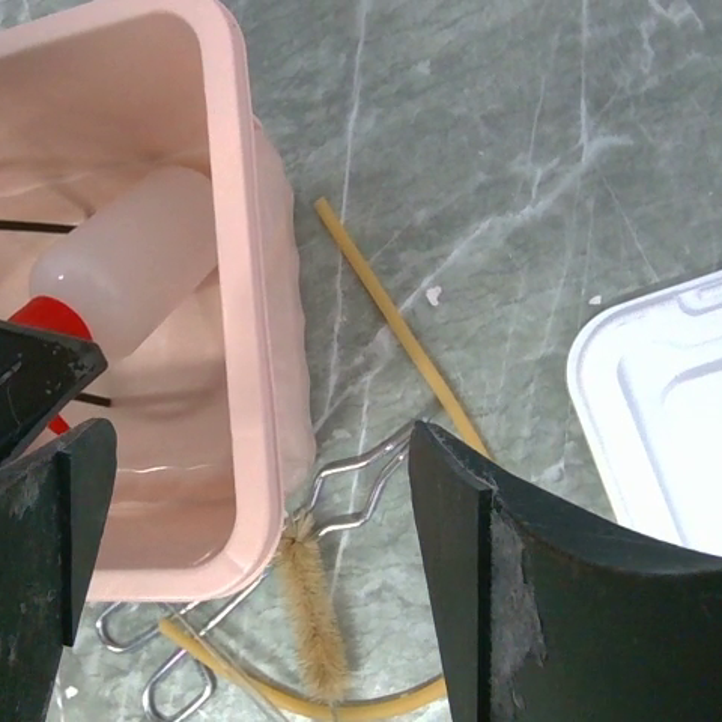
If the image were mirrored left-to-right, which side would the brush @ 319,643 be on relative to the bottle @ 116,274, left or right? left
After swapping the positions of the bottle @ 116,274 and the brush @ 319,643 in an editor, which side of the bottle @ 116,274 is the brush @ 319,643 on, left or right? left
If the picture were flipped upside down, would the brush @ 319,643 be above the bottle @ 116,274? yes
Sorting detections by x ascending, would the pink bin @ 14,127 come after or before an object sitting exactly at the image centre? before
For someone being photographed and looking back at this camera, is the pink bin @ 14,127 on their left or right? right
